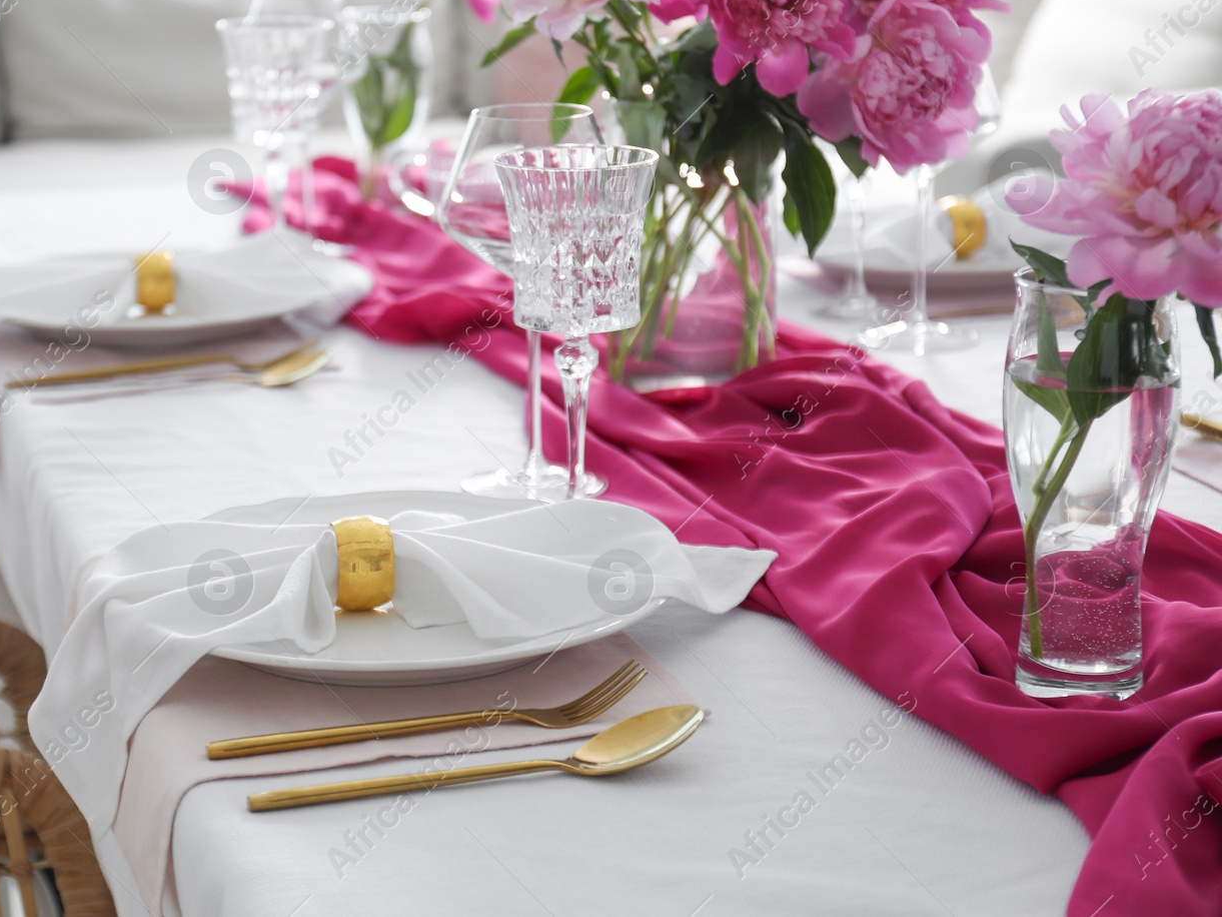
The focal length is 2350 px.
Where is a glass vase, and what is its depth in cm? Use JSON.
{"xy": [1085, 484], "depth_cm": 105.1}
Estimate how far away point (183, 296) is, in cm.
171.4
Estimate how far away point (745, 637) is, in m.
1.16
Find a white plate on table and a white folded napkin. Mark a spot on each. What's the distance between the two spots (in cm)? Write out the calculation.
White plate on table: at (389, 633), depth ≈ 112.7 cm
White folded napkin: at (297, 605), depth ≈ 109.5 cm
Gap across the image ≈ 4.6 cm
Depth gap = 112.7 - 109.5 = 3.2 cm
Total distance = √(gap across the image² + depth gap²) = √(4.6² + 3.2²) = 5.6 cm
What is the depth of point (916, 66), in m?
1.31
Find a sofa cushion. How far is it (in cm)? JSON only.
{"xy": [165, 27], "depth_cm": 395.5}
